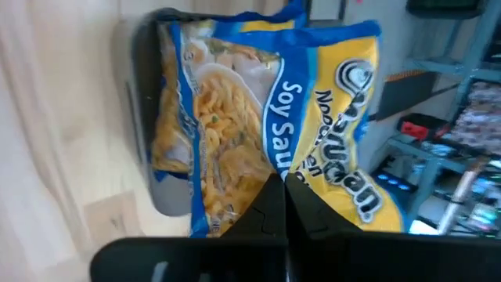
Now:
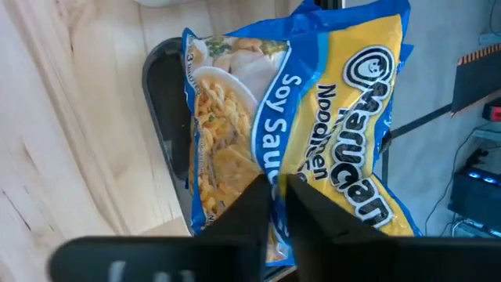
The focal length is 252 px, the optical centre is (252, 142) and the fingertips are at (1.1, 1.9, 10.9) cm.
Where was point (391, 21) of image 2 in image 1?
[368, 41]
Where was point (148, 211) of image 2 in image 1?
[97, 182]
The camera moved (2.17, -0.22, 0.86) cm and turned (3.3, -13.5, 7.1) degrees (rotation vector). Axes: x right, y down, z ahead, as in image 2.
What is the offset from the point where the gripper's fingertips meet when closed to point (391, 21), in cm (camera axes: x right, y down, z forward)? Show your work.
Match in image 1: (368, 41)
Lens distortion: small
Corrected for the turn = (368, 41) rotated by (-3.3, 13.5, -7.1) degrees = (431, 25)
Disparity in x = 431 - 391 = 40 px
Pixels from centre = 431 - 252 = 179 px
Depth = (focal length * move right - pixels from centre * move ahead) / disparity = (252 * 2.17 - 179 * 0.86) / 40 = (546.84 - 153.94) / 40 = 392.9 / 40 = 9.8 cm
Right of the camera = (x - centre x) * depth / focal length = (391 - 252) * 9.8 / 252 = 5.4 cm
Down from the camera = (y - centre y) * depth / focal length = (21 - 142) * 9.8 / 252 = -4.7 cm
From the fingertips = (right, down, depth) - fingertips = (5.4, -4.7, 9.8) - (1.1, 1.9, 10.9) = (4.3, -6.6, -1.1) cm
Between the fingers? no
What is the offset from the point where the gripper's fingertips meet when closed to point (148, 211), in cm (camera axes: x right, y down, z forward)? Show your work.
Match in image 1: (97, 182)
Lens distortion: small
Corrected for the turn = (97, 182) rotated by (-3.3, 13.5, -7.1) degrees = (174, 206)
Disparity in x = 174 - 148 = 26 px
Pixels from centre = 174 - 252 = -78 px
Depth = (focal length * move right - pixels from centre * move ahead) / disparity = (252 * 2.17 - (-78) * 0.86) / 26 = (546.84 - (-67.08)) / 26 = 613.92 / 26 = 23.6 cm
Right of the camera ~ -9.8 cm
Down from the camera ~ 6.6 cm
From the fingertips = (right, down, depth) - fingertips = (-9.8, 6.6, 23.6) - (1.1, 1.9, 10.9) = (-10.9, 4.7, 12.7) cm
Between the fingers? no
